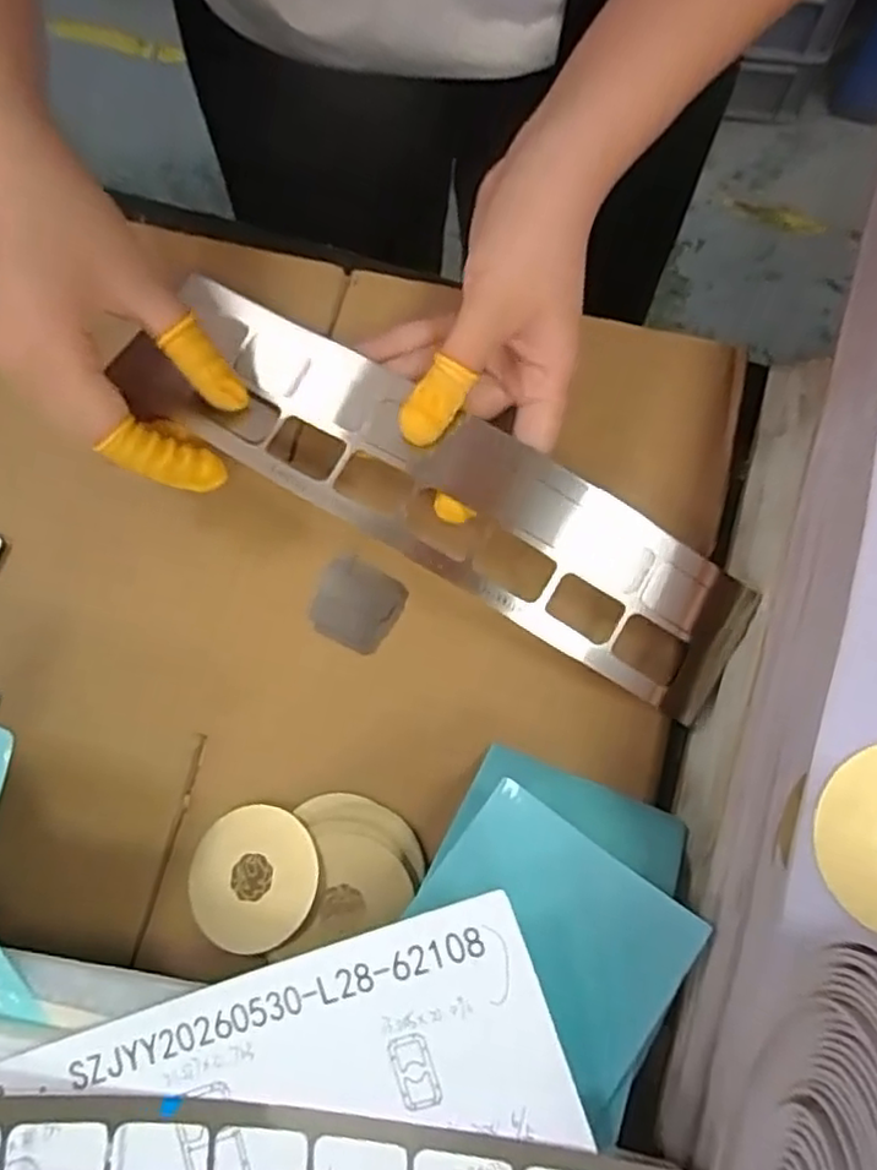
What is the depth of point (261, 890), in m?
0.33
